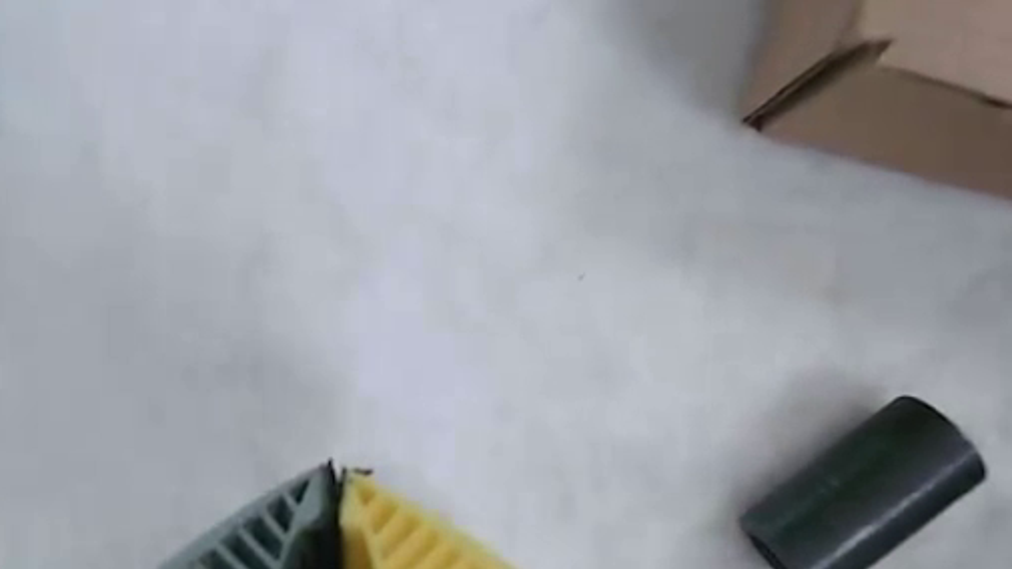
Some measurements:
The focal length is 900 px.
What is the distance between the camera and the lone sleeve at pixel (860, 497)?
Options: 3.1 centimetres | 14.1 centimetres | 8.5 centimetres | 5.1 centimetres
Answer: 14.1 centimetres
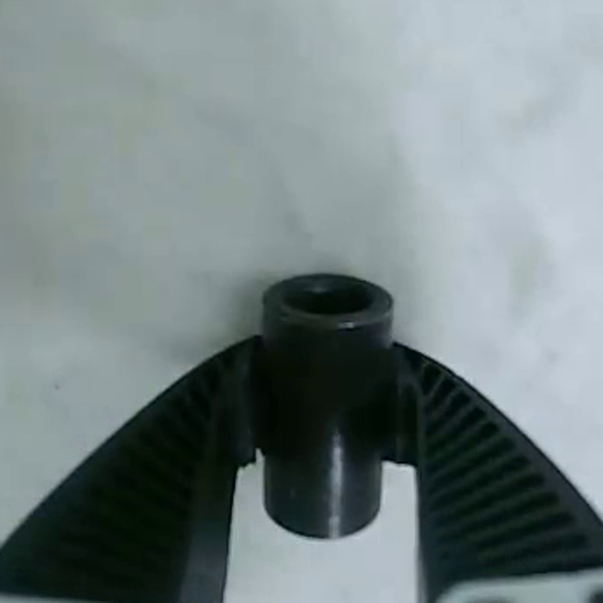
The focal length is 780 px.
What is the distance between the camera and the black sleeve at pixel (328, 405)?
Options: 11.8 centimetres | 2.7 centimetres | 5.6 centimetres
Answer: 11.8 centimetres
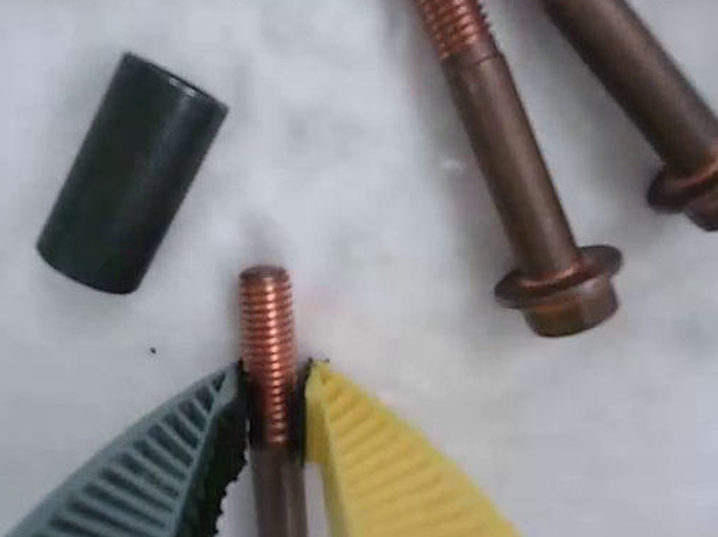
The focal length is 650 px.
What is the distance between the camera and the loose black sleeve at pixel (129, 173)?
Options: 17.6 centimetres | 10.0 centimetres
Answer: 10.0 centimetres
